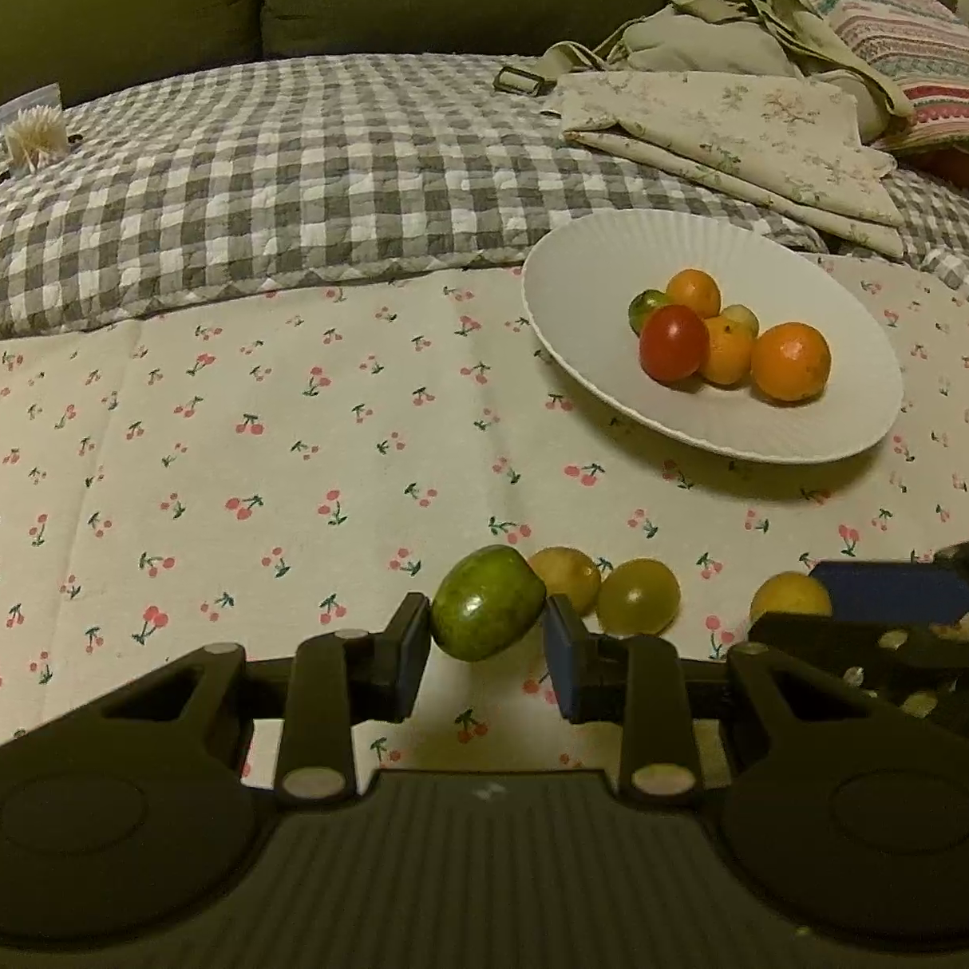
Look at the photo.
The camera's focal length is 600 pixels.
**Question:** Which way should a virtual pan shift the view, left or right, so that the cherry-print cloth located at (98, 505) drifts toward the centre?
**Answer:** Left

**Question:** Which border of the frame, right or left, lies furthest from the cherry-print cloth located at (98, 505)?
**Answer:** Right

